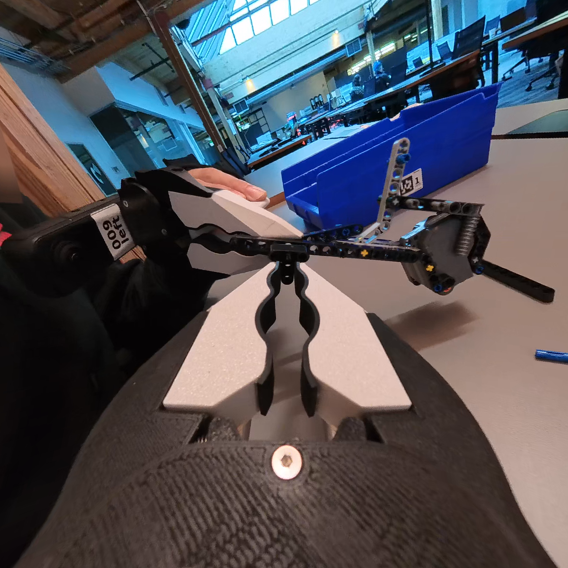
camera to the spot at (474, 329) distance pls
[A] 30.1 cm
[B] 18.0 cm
B
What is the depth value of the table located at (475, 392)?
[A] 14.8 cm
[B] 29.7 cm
A
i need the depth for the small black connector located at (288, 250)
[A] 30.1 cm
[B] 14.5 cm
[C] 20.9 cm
B
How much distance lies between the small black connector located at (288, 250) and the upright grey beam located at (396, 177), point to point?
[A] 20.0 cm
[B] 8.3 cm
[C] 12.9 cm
B
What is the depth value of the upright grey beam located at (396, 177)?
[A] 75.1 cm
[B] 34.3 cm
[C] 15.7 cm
C
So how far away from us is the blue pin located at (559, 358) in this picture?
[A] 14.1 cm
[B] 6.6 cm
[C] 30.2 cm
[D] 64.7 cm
A
